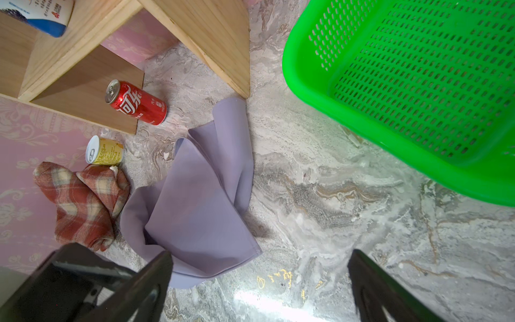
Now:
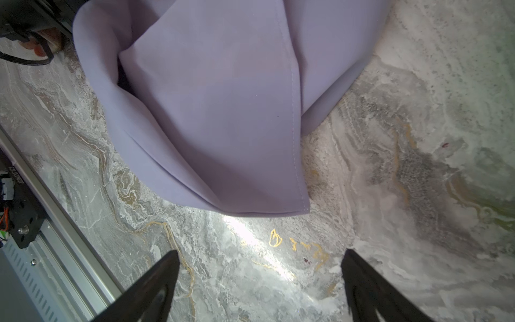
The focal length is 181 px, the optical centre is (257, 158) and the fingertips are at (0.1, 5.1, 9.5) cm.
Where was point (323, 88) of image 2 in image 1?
[235, 185]
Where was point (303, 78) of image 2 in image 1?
[224, 187]
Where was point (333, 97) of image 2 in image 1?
[248, 184]
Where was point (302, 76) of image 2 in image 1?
[223, 186]
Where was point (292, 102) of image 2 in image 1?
[225, 201]
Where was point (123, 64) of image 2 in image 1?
[148, 231]
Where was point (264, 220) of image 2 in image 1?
[250, 273]
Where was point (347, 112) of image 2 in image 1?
[259, 186]
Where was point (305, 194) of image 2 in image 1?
[255, 243]
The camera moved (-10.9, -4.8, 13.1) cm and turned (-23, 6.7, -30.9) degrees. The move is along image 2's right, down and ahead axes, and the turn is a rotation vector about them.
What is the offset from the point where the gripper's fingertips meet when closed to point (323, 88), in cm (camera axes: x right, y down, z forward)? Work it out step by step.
Same point in image 1: (235, 185)
Lens distortion: small
Corrected for the turn = (235, 185) rotated by (23, -6.7, 30.9) degrees = (221, 92)
Disparity in x = 221 - 323 = -102 px
Pixels from centre = 221 - 257 = -36 px
Depth = (focal length * move right - pixels from centre * move ahead) / disparity = (181 * (-10.9) - (-36) * 13.1) / (-102) = (-1972.9 - (-471.6)) / (-102) = -1501.3 / (-102) = 14.7 cm
Right of the camera ~ 5.4 cm
Down from the camera ~ -5.3 cm
Offset = (right, down, depth) - fingertips = (5.4, -5.3, 14.7) - (0.1, 5.1, 9.5) = (5.3, -10.4, 5.2) cm
If I closed now, would that point be between the fingertips? no
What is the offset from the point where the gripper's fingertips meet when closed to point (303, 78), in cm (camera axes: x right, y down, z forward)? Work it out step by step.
Same point in image 1: (224, 187)
Lens distortion: small
Corrected for the turn = (224, 187) rotated by (23, -6.7, 30.9) degrees = (210, 88)
Disparity in x = 210 - 303 = -93 px
Pixels from centre = 210 - 257 = -47 px
Depth = (focal length * move right - pixels from centre * move ahead) / disparity = (181 * (-10.9) - (-47) * 13.1) / (-93) = (-1972.9 - (-615.7)) / (-93) = -1357.2 / (-93) = 14.6 cm
Right of the camera ~ 3.7 cm
Down from the camera ~ -5.9 cm
Offset = (right, down, depth) - fingertips = (3.7, -5.9, 14.6) - (0.1, 5.1, 9.5) = (3.6, -11.0, 5.1) cm
If I closed now, would that point be between the fingertips? no
